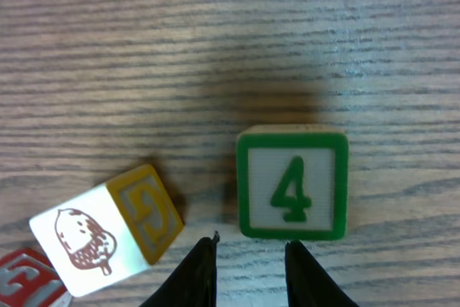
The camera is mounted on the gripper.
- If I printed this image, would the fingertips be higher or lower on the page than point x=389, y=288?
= higher
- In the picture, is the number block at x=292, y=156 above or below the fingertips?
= above
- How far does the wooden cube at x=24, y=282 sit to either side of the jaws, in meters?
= left: 0.092
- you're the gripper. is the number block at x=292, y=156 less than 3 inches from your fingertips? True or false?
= true
